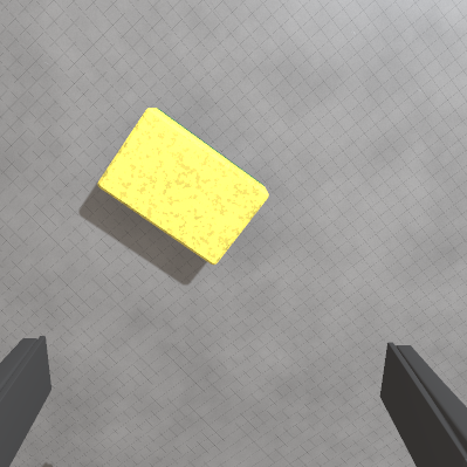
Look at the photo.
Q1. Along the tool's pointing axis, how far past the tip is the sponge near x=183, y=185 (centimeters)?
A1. ~16.7 centimeters

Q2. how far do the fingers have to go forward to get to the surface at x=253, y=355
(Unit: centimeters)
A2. ~18.9 centimeters

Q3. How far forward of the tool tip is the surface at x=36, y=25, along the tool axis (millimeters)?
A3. ~199 millimeters

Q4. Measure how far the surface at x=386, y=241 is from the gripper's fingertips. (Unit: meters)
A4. ~0.231 meters

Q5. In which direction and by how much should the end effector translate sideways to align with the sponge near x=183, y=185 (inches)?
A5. left 0.8 inches

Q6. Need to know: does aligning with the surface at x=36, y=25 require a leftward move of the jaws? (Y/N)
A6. Y

